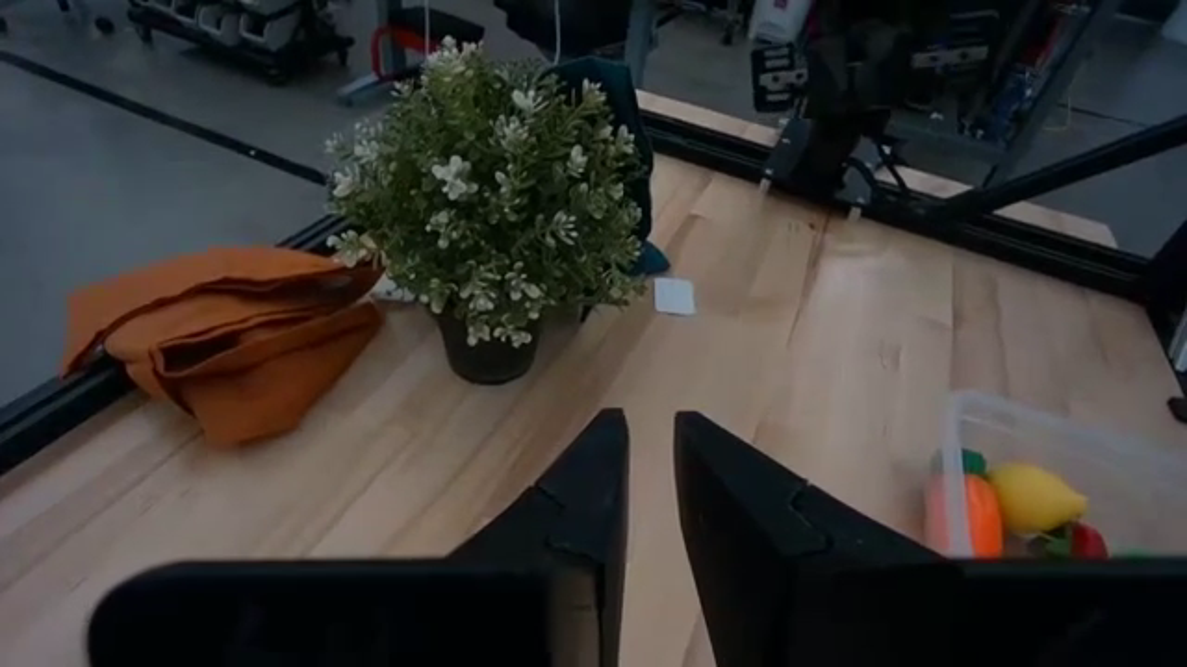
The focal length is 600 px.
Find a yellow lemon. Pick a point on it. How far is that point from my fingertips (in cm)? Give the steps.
Where the fingertips would meet: pixel (653, 445), depth ≈ 11.0 cm
Yellow lemon: pixel (1041, 503), depth ≈ 36.8 cm
Ahead = object depth - fingertip depth = 36.8 - 11.0 = 25.8 cm
Right of the fingertips ≈ 26.5 cm
Down from the fingertips ≈ 8.2 cm
Distance = √(ahead² + right² + down²) = √(25.8² + 26.5² + 8.2²) = 37.9 cm
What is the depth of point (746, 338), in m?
0.527
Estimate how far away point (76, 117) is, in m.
2.747
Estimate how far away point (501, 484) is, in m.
0.382
